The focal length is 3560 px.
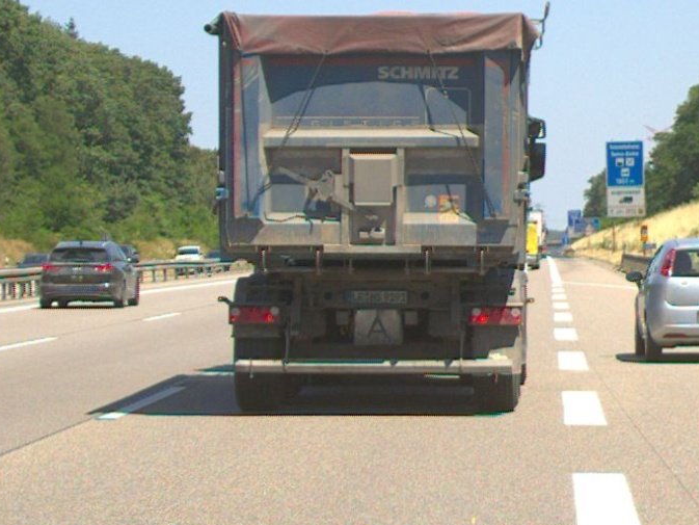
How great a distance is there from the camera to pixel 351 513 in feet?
64.5

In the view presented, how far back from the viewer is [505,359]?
28.7m

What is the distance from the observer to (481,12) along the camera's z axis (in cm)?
2803

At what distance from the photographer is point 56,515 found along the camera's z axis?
766 inches

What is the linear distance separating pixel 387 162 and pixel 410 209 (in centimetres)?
41

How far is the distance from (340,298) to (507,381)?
1.57 meters

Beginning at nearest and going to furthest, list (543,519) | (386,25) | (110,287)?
(543,519), (386,25), (110,287)

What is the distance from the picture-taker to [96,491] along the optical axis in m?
21.4

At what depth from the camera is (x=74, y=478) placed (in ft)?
73.1

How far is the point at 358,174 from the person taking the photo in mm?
28154

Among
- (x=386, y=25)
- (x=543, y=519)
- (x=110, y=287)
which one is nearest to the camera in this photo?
(x=543, y=519)

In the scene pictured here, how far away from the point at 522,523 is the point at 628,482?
3245 millimetres

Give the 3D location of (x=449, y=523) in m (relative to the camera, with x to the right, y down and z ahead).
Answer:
(0.53, 1.37, 18.90)

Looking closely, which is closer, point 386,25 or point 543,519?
point 543,519

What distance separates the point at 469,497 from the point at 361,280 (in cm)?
838

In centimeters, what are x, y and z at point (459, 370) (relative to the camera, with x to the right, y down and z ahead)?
(87, 85, 2835)

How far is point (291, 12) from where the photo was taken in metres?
28.1

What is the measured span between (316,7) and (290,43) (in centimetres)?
36

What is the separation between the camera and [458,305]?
28.9 meters

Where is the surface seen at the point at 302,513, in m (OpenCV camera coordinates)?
(-0.26, 1.37, 19.61)

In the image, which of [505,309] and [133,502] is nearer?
[133,502]

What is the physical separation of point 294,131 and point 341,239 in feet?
3.03

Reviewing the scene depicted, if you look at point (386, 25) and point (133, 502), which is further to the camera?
point (386, 25)
